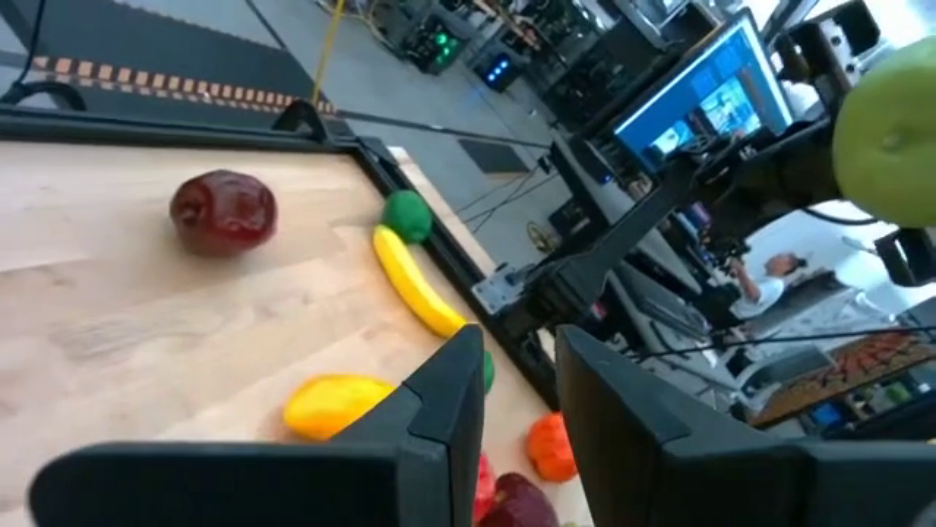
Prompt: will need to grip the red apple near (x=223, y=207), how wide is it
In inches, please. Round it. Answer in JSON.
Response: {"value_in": 3}

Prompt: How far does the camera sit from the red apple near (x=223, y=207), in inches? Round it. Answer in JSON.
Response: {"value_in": 15}

